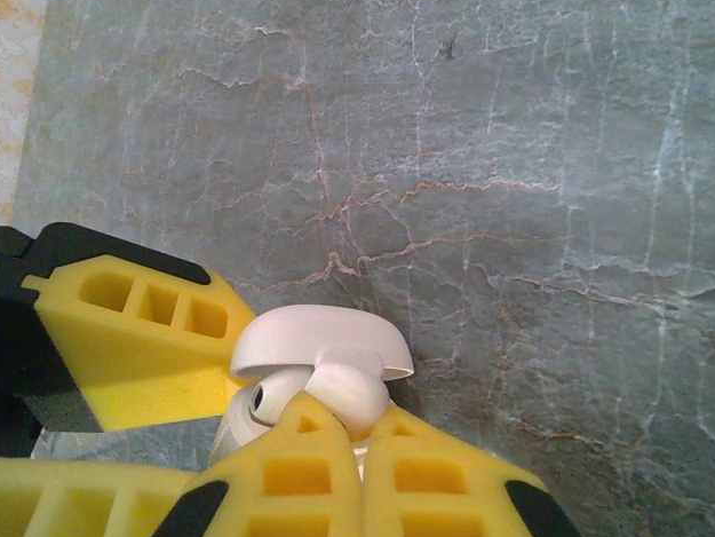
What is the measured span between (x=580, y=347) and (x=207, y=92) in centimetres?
18.2

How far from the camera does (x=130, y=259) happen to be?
0.107m

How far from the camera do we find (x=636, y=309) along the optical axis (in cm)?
8.3

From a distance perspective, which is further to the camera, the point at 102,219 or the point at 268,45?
the point at 102,219

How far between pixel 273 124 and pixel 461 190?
3.34 inches

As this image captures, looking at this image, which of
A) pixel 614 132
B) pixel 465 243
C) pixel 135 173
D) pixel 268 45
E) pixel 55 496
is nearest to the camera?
pixel 55 496

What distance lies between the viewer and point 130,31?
26.5cm

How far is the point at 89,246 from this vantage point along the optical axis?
4.09 inches

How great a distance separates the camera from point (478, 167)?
0.352 feet

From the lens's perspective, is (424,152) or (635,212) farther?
(424,152)

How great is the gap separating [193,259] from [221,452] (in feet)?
0.387

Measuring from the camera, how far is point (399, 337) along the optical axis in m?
0.110

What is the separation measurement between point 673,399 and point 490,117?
7.0cm

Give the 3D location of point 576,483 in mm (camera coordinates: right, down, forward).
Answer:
(44, 43, 89)

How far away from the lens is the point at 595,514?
3.40 inches

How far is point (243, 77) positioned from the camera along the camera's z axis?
17.9cm

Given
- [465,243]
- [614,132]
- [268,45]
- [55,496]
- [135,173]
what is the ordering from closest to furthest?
[55,496]
[614,132]
[465,243]
[268,45]
[135,173]

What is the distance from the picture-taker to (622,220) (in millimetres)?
86

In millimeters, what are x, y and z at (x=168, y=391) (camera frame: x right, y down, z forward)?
(-45, 29, 108)

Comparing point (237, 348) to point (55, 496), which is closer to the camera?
point (55, 496)

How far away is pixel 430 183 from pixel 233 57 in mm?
118

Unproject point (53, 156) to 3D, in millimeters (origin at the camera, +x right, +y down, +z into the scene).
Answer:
(-245, -90, 360)

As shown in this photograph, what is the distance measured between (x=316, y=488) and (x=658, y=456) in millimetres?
62
